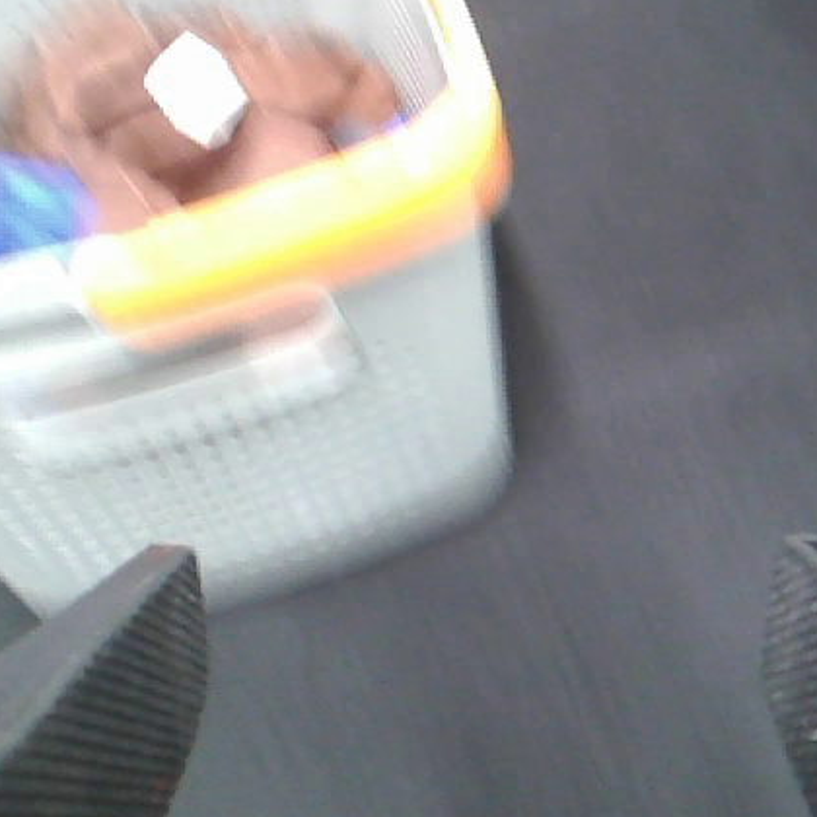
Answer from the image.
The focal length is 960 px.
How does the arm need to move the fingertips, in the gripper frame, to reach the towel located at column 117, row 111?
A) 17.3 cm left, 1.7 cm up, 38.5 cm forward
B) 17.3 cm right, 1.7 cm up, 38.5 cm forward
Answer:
A
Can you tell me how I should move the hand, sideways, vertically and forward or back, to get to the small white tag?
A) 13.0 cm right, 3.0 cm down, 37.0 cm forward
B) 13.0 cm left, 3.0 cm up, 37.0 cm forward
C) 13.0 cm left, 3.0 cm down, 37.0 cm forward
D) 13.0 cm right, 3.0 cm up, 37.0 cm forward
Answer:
B
